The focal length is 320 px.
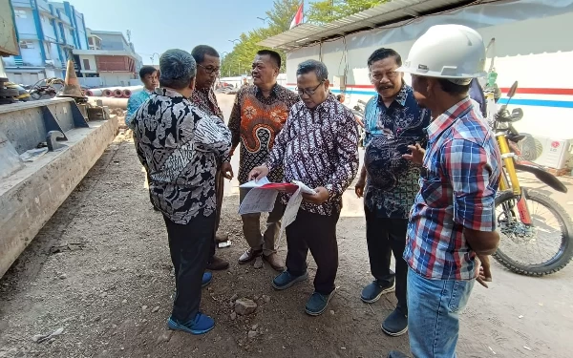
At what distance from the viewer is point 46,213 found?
3.22 metres

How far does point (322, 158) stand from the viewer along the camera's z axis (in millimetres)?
2062

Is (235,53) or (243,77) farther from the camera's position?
(235,53)

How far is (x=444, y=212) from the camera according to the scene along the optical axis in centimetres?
124

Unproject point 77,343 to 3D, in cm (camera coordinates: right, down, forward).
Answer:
(-131, 103, 202)

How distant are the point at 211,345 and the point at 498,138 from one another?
2.90m

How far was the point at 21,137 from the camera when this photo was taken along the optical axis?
156 inches

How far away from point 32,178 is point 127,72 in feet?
138

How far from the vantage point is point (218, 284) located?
2.63 meters

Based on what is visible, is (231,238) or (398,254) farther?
(231,238)

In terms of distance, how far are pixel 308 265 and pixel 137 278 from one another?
1.49 meters

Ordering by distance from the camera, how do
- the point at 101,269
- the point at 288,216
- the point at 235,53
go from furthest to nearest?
1. the point at 235,53
2. the point at 101,269
3. the point at 288,216

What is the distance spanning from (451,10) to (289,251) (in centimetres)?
666

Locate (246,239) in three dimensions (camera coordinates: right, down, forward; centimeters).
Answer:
(-36, 55, 294)

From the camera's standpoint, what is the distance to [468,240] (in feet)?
3.90

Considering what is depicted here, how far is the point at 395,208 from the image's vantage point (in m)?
1.97

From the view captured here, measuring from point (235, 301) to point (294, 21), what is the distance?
1558 cm

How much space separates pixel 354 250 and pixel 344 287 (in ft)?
2.23

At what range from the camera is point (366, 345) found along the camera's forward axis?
2.02 m

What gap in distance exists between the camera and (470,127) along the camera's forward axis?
112cm

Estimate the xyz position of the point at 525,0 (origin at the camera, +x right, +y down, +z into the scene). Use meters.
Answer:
(3.99, -2.98, 5.36)

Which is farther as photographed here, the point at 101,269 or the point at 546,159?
the point at 546,159

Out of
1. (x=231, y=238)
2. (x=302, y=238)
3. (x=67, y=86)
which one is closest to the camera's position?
(x=302, y=238)
